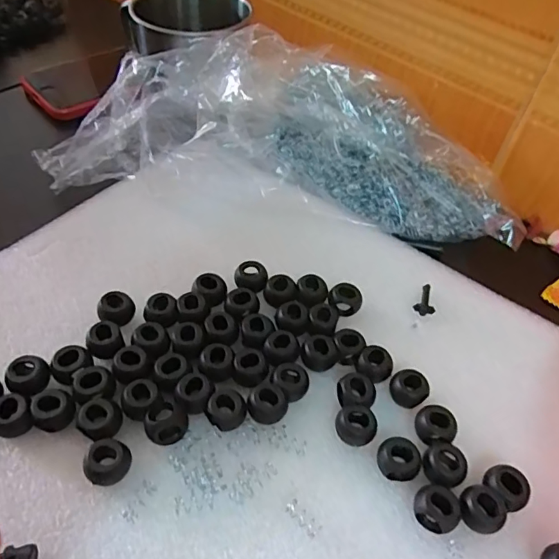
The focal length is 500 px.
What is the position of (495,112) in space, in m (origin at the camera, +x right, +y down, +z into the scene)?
(0.143, -0.110, 0.330)

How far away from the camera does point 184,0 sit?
36.4 centimetres

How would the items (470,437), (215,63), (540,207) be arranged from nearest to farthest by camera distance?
(470,437) → (215,63) → (540,207)

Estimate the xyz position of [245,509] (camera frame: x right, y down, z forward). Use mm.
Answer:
(-14, 91, 199)

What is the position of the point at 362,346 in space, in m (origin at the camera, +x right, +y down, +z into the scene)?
(0.040, 0.032, 0.242)

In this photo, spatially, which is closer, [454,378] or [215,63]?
[454,378]

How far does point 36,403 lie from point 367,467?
14.2 centimetres

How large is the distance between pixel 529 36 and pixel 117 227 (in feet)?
0.879

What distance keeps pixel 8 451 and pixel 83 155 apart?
18.3 centimetres

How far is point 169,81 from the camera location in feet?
1.025

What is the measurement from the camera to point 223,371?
9.03 inches

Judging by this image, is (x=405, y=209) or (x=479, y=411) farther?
(x=405, y=209)

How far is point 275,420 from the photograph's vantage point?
220mm

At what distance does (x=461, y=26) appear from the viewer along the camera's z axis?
32.2 centimetres

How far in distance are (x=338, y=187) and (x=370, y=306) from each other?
0.099 m

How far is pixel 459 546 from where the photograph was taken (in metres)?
0.196

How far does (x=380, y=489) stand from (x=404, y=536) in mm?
20

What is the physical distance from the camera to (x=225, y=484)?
20.2 cm

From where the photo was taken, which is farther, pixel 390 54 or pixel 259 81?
pixel 390 54

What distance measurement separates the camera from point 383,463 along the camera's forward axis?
0.209 meters

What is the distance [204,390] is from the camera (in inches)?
8.60

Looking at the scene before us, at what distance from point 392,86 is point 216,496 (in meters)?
0.299

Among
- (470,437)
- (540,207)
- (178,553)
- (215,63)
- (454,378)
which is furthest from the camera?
(540,207)
